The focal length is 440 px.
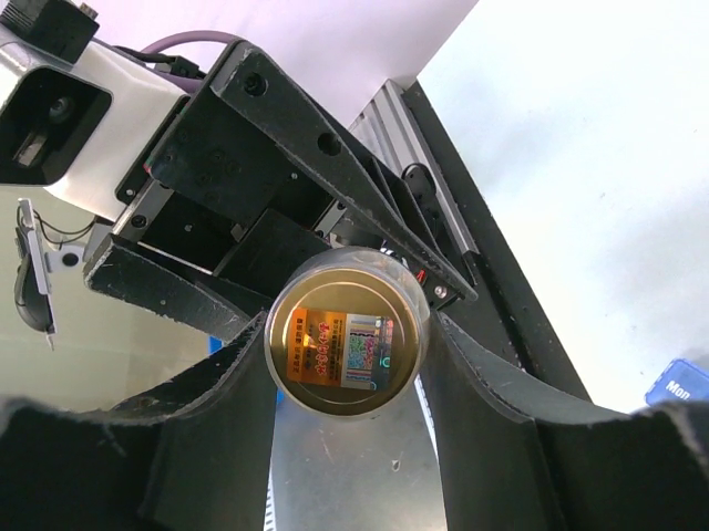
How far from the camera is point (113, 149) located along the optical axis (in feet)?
0.540

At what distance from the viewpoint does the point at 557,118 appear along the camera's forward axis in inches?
17.24

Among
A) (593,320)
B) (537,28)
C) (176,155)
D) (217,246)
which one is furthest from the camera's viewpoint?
(537,28)

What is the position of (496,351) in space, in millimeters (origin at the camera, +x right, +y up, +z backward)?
(134, -81, -423)

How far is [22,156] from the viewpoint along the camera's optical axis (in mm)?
145

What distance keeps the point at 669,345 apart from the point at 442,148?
0.352m

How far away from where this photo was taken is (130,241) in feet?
0.558

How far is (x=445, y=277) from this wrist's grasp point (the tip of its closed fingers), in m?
0.045

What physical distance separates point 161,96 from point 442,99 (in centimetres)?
49.5

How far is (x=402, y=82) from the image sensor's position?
2.321ft

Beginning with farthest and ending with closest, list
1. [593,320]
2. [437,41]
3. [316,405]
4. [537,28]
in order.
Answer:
[437,41], [537,28], [593,320], [316,405]

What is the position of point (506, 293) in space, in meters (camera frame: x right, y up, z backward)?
(0.148, -0.026, -0.436)

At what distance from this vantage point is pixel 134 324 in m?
1.412

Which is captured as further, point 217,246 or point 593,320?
point 593,320

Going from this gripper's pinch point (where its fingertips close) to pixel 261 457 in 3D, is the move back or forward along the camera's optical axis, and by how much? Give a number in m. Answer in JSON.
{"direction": "back", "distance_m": 0.050}

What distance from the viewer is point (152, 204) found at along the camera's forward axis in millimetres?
173

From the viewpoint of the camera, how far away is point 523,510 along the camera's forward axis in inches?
2.46

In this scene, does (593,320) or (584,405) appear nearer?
(584,405)

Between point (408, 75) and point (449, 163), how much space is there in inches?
9.34

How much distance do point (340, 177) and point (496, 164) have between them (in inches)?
14.50

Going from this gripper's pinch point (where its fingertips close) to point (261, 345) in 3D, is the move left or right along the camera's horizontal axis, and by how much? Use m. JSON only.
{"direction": "left", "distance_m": 0.024}

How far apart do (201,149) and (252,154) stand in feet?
0.065

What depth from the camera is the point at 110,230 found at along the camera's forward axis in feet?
0.567

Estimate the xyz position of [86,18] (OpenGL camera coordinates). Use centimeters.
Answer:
(-8.3, 7.7, -13.1)

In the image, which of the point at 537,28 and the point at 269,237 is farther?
the point at 537,28

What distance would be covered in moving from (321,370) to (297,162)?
0.085m

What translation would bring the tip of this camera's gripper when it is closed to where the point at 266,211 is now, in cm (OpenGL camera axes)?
(-4.0, 4.2, -4.1)
